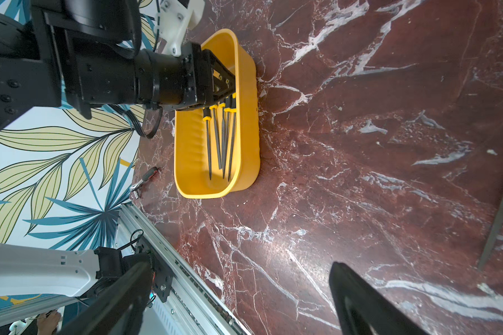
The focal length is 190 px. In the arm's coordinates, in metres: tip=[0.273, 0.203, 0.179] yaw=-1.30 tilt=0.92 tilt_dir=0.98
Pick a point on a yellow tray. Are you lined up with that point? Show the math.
Yellow tray: pixel (194, 185)
Spot straight below the gripper: (334, 233)
Error right in the picture ≈ -0.233 m
Error up in the picture ≈ 0.062 m
Picture right, in the arm's axes = (cos(yaw), sin(yaw)) = (cos(-1.30), sin(-1.30)) = (0.267, -0.964)
Picture up, in the arm's axes = (-sin(yaw), cos(yaw)) = (0.964, 0.267)
Move = error right * picture right + error up * picture up = -0.233 * (0.267, -0.964) + 0.062 * (0.964, 0.267) = (-0.002, 0.241) m
New position = tip + move = (0.273, 0.203) + (-0.002, 0.241) = (0.271, 0.444) m
Distance to move = sqrt((-0.002)^2 + 0.241^2) = 0.241 m
Lined up (within 0.02 m)? 0.241 >= 0.02, so no
